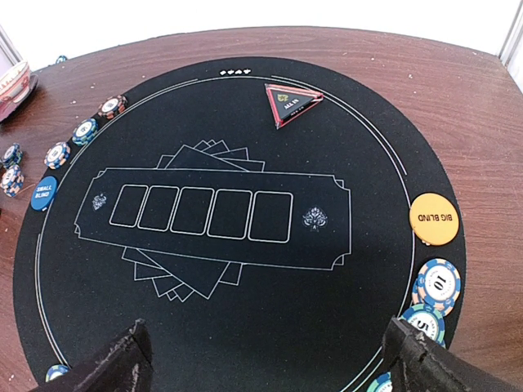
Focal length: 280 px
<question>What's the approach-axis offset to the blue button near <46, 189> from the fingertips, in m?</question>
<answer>0.19 m.</answer>
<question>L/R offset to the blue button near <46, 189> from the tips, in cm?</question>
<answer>28 cm to the left.</answer>
